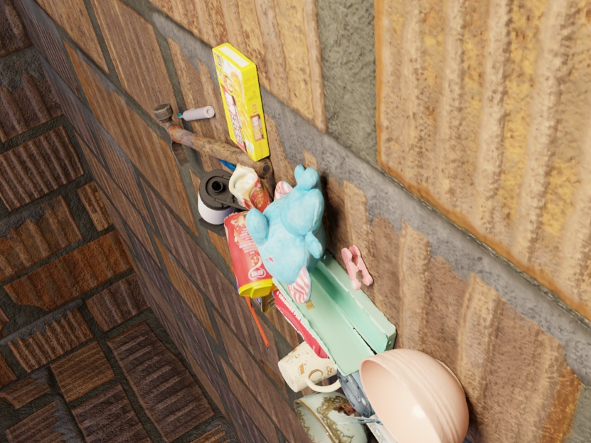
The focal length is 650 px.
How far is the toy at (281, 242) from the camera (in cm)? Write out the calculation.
Edges: (298, 164), (301, 303)
Actual size: about 18.0 cm
Apparent size = sqrt((301 - 298)^2 + (303 - 164)^2) = 139 px
Depth = focal length * actual size / apparent size = 650 * 18.0 / 139 = 84.2 cm
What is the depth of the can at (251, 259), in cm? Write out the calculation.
Edges: (232, 214), (259, 297)
Actual size: about 13.4 cm
Apparent size = sqrt((259 - 232)^2 + (297 - 214)^2) = 87 px
Depth = focal length * actual size / apparent size = 650 * 13.4 / 87 = 100.1 cm
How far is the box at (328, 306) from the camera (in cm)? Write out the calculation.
Edges: (316, 261), (382, 352)
Actual size: about 15.6 cm
Apparent size = sqrt((382 - 316)^2 + (352 - 261)^2) = 112 px
Depth = focal length * actual size / apparent size = 650 * 15.6 / 112 = 90.5 cm
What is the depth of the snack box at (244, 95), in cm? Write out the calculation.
Edges: (231, 44), (253, 159)
Actual size: about 16.2 cm
Apparent size = sqrt((253 - 231)^2 + (159 - 44)^2) = 117 px
Depth = focal length * actual size / apparent size = 650 * 16.2 / 117 = 90.0 cm
